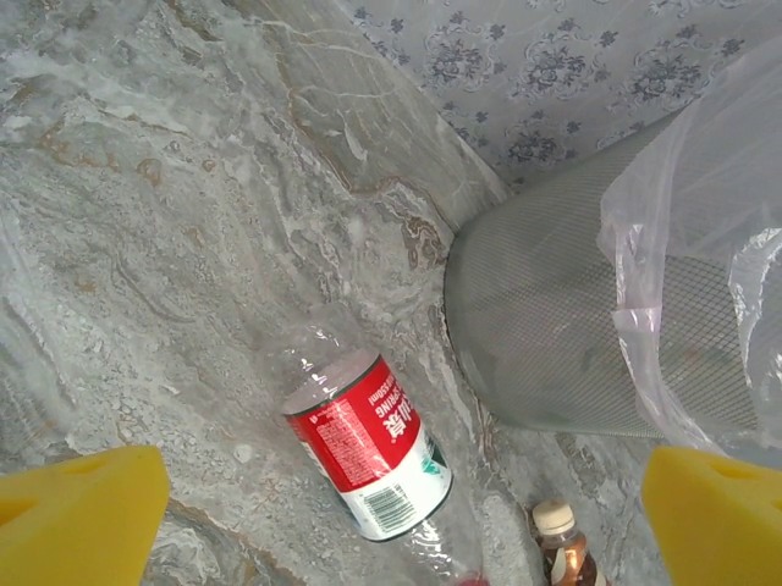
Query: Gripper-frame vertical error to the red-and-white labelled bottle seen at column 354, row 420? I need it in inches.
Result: down: 3.9
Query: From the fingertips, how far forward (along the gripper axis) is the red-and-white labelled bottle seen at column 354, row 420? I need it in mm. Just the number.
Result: 131
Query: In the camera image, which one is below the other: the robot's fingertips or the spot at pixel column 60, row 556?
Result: the spot at pixel column 60, row 556
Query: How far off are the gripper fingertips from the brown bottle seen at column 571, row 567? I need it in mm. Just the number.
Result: 373
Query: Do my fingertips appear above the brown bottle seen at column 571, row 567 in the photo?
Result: yes
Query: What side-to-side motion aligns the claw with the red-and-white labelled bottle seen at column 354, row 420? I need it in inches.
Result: left: 1.0
